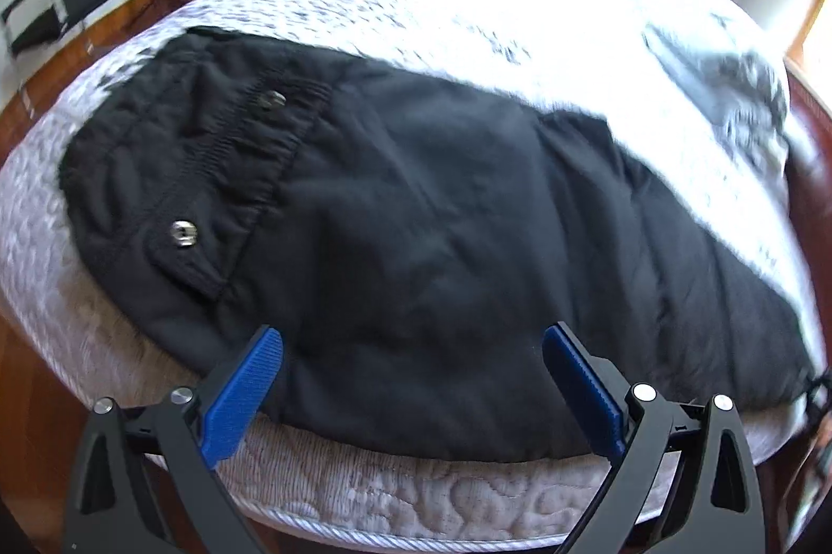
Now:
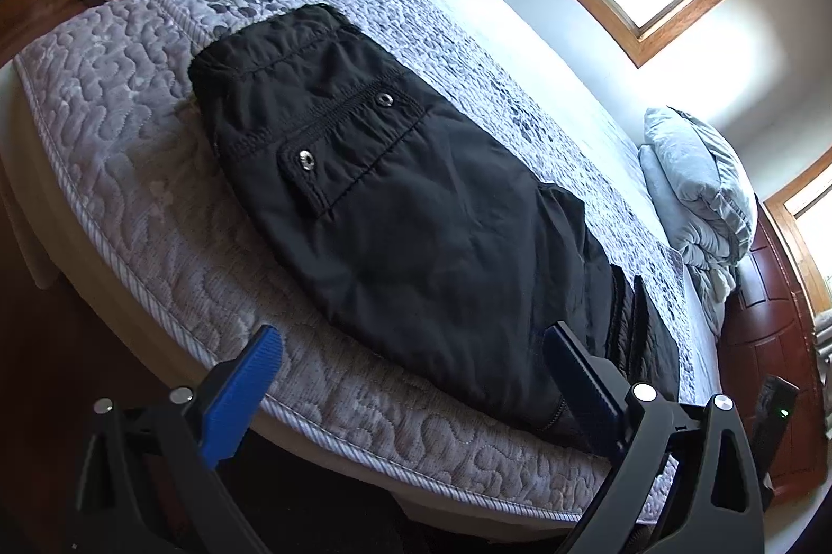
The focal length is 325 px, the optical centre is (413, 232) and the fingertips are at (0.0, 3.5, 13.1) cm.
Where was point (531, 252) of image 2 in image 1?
[551, 218]
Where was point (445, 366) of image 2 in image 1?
[448, 437]
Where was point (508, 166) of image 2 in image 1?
[480, 107]
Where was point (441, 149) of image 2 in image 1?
[363, 129]
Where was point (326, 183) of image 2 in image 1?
[217, 249]
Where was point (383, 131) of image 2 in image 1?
[274, 142]
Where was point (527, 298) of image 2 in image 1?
[561, 291]
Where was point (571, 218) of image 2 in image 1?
[597, 143]
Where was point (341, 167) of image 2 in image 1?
[230, 219]
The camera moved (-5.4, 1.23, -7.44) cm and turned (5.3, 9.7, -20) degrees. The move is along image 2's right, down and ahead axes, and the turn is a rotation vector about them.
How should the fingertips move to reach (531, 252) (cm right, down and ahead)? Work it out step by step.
Same point in image 1: (551, 218)
Lens distortion: small
Corrected for the turn = (551, 218) rotated by (-5.3, -9.7, 20) degrees = (483, 284)
Shift in x = 483 - 531 = -48 px
Pixels from centre = 483 - 413 = 70 px
Depth = (focal length · move right - pixels from centre · move ahead) / shift = (325 · (-5.4) - 70 · (-7.44)) / (-48) = (-1755 - (-520.8)) / (-48) = -1234.2 / (-48) = 25.7 cm
Right of the camera ≈ 9.8 cm
Down from the camera ≈ 1.7 cm
From the fingertips = (right, down, depth) - fingertips = (9.8, 1.7, 25.7) - (0.0, 3.5, 13.1) = (9.8, -1.8, 12.6) cm
Between the fingers? no
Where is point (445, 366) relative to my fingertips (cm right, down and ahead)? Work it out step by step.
Same point in image 1: (448, 437)
Lens distortion: noticeable, but triangulation still works here
Corrected for the turn = (448, 437) rotated by (-5.3, -9.7, 20) degrees = (311, 475)
Shift in x = 311 - 445 = -134 px
Pixels from centre = 311 - 413 = -102 px
Depth = (focal length · move right - pixels from centre · move ahead) / shift = (325 · (-5.4) - (-102) · (-7.44)) / (-134) = (-1755 - 758.88) / (-134) = -2513.88 / (-134) = 18.8 cm
Right of the camera ≈ 2.0 cm
Down from the camera ≈ 8.3 cm
From the fingertips = (right, down, depth) - fingertips = (2.0, 8.3, 18.8) - (0.0, 3.5, 13.1) = (2.0, 4.8, 5.7) cm
Between the fingers? no
